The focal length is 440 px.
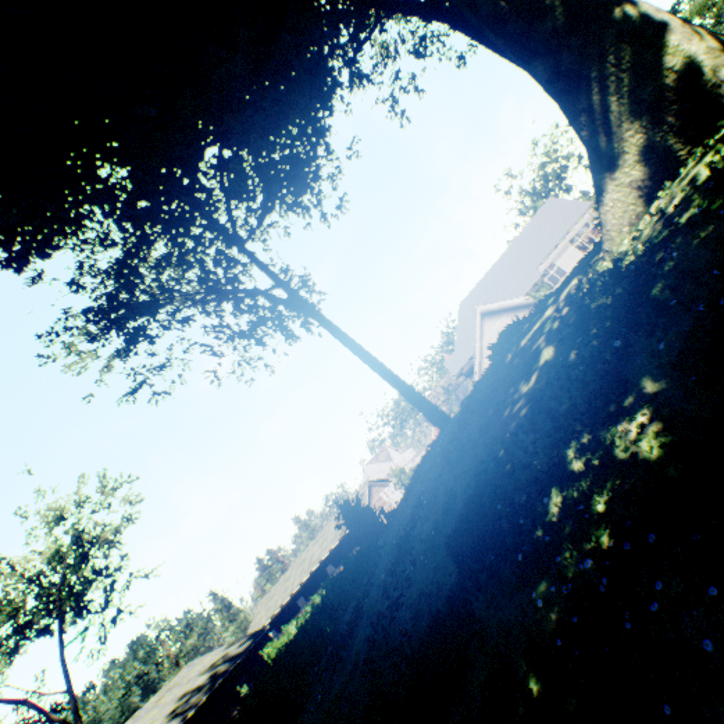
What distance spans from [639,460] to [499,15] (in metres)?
8.09

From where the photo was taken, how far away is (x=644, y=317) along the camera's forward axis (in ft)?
18.7

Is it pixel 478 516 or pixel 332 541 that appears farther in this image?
pixel 332 541

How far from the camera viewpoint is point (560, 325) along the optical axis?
319 inches

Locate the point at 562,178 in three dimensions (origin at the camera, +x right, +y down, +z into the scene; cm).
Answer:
(2772, -2544, 5936)

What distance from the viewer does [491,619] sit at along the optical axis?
5.82 metres

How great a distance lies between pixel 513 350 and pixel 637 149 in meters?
4.65

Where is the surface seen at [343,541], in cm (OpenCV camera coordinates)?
(-189, 1899, 4882)

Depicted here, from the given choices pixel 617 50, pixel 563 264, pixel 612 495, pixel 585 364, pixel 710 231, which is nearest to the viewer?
pixel 612 495

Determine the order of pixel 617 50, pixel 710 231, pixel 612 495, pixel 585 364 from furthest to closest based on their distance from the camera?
1. pixel 617 50
2. pixel 585 364
3. pixel 710 231
4. pixel 612 495

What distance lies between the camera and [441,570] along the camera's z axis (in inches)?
313

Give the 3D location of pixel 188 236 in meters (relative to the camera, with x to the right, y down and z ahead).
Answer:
(-7.41, -5.36, 18.88)

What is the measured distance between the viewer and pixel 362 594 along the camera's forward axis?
13.6m

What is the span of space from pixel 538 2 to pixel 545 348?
20.1 ft

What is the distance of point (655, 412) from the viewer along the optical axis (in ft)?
15.8

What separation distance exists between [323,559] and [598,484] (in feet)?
161

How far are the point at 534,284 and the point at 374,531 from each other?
22.9m

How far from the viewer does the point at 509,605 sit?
5633mm

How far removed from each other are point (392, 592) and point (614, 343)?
706cm

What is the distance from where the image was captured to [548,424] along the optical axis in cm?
681

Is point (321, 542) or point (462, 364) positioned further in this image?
point (321, 542)

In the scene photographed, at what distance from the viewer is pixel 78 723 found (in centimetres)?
3397

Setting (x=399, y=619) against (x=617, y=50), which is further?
(x=399, y=619)
